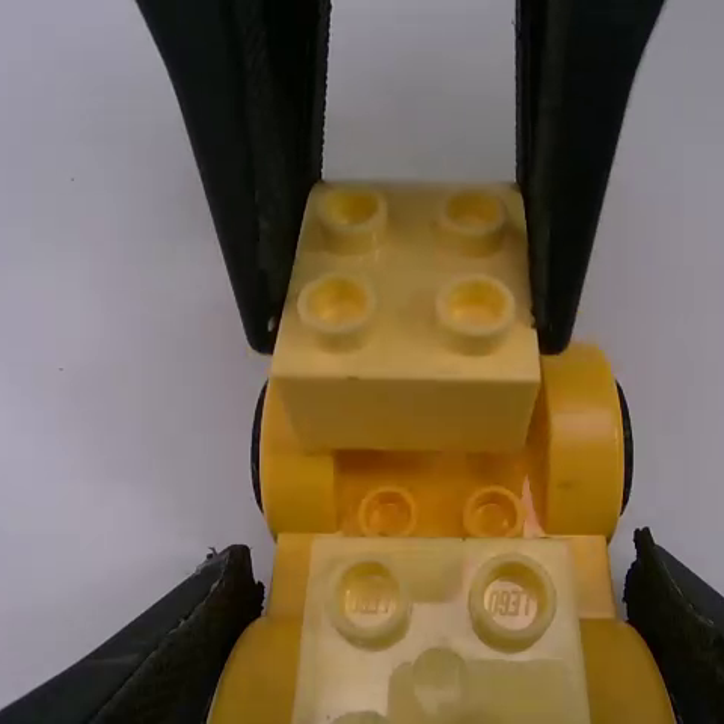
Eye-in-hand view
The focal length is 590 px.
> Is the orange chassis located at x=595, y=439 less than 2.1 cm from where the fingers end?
No
